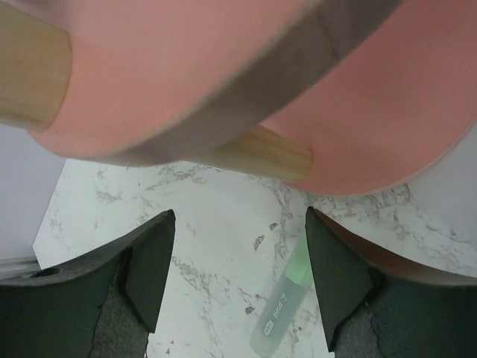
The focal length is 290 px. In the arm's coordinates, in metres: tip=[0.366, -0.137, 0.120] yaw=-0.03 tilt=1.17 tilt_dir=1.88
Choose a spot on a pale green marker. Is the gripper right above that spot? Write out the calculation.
Pale green marker: at (291, 290)
Going straight down, the gripper lands at: (322, 221)
Offset right in the picture ≈ -0.023 m
Offset up in the picture ≈ -0.053 m
Picture right, in the arm's axes = (cos(yaw), sin(yaw)) = (cos(-0.03), sin(-0.03)) = (1.000, -0.030)
Picture up, in the arm's axes = (-sin(yaw), cos(yaw)) = (0.030, 1.000)
Move = offset right * picture right + offset up * picture up = -0.023 * (1.000, -0.030) + (-0.053) * (0.030, 1.000) = (-0.025, -0.052) m
Target = tip + move = (0.366, -0.137) + (-0.025, -0.052) = (0.341, -0.189) m
Distance to move = sqrt((-0.025)^2 + (-0.052)^2) = 0.058 m
Lined up (within 0.02 m)? 0.058 >= 0.02, so no
